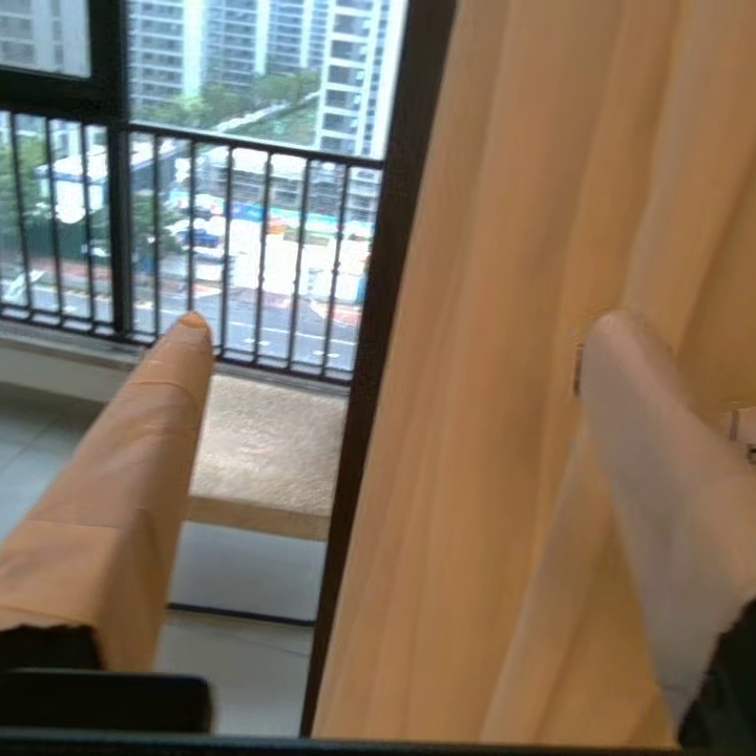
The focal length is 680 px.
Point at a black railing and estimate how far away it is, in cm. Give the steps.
Pixel: (231, 237)
Endpoints: (108, 339), (144, 123)
Size in the image = sqrt((144 - 108)^2 + (339 - 123)^2) = 219 px
Physical size ≈ 81.1 cm
Depth = focal length * physical size / size in the image = 680 * 81.1 / 219 = 251.8 cm
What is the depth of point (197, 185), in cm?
224.4
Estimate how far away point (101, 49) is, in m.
2.104
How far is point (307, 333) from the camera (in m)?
2.425
